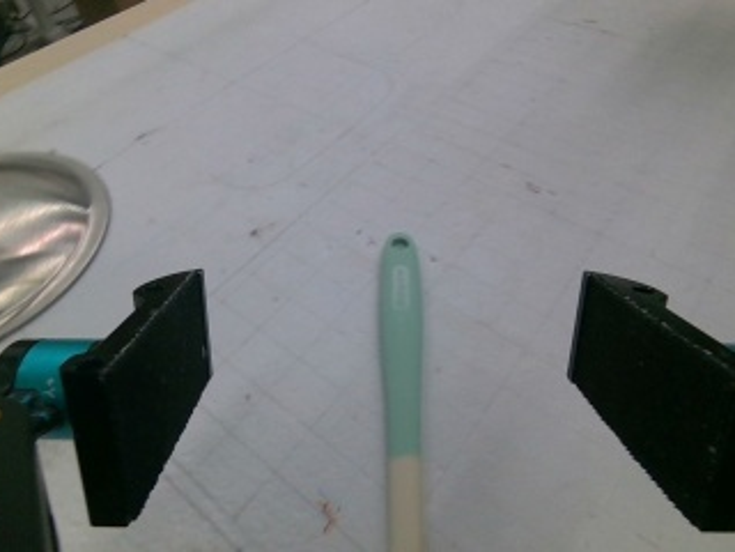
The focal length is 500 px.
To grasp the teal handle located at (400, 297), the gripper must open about 16 mm.
